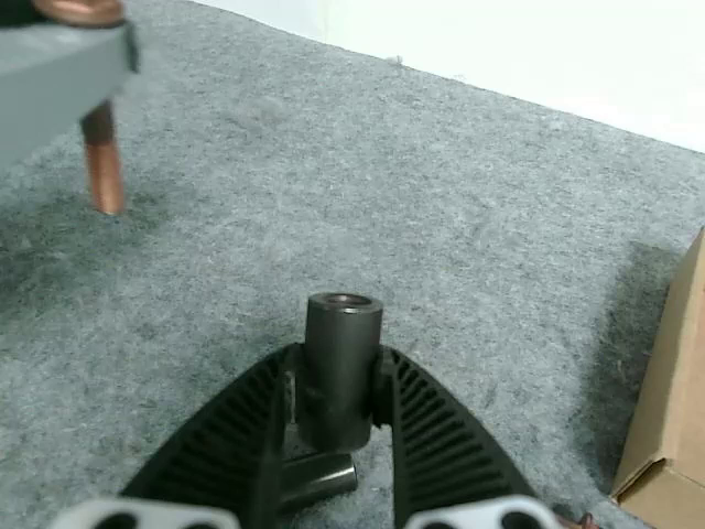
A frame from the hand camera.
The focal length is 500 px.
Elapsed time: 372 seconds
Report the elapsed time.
The elapsed time is 372 seconds.
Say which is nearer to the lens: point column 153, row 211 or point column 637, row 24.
point column 153, row 211
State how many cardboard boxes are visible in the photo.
There is one cardboard box visible.
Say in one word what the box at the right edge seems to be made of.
Cardboard
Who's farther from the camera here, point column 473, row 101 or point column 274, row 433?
point column 473, row 101
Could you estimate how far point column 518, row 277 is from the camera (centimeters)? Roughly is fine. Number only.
27
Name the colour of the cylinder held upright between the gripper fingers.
Dark grey or black
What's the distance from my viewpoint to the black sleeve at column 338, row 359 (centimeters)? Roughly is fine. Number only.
12
